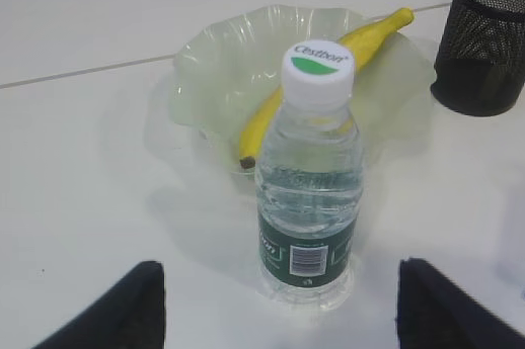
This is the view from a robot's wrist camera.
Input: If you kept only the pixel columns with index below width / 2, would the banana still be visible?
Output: no
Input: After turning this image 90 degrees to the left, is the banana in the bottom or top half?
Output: top
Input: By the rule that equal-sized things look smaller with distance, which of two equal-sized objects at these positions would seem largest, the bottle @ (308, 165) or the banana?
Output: the bottle
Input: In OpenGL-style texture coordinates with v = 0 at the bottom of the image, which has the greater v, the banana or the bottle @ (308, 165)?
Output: the banana
